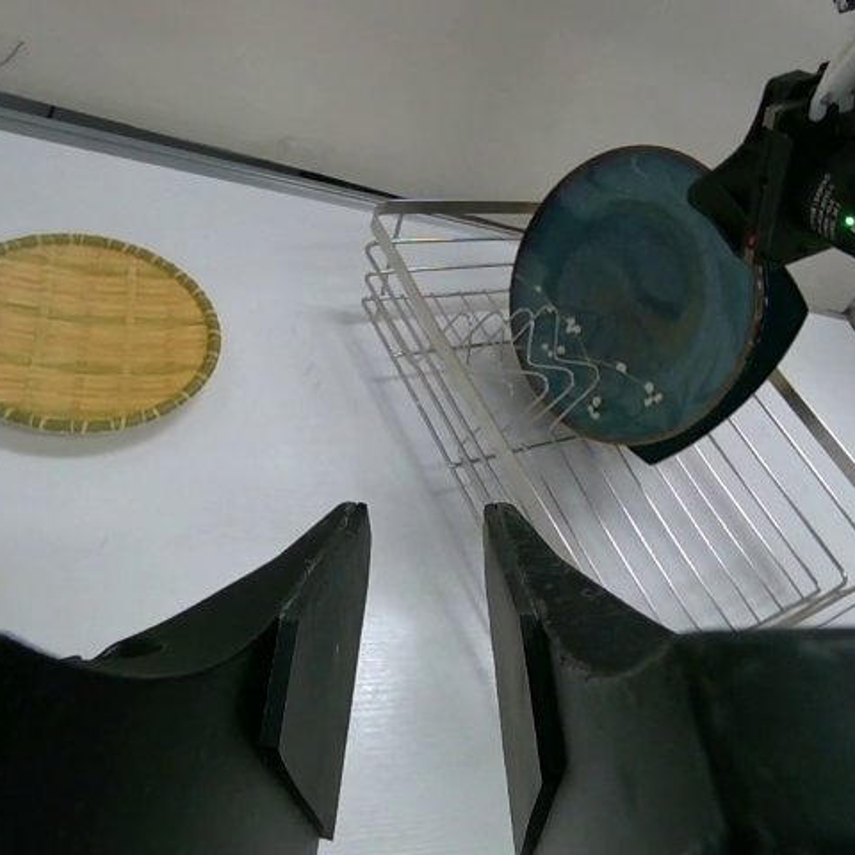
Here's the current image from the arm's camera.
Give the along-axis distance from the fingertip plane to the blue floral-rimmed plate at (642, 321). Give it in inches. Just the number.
12.1

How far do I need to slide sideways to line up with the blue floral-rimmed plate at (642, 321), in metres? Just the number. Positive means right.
0.148

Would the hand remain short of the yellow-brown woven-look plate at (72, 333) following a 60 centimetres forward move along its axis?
no

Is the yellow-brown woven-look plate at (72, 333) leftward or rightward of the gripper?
left

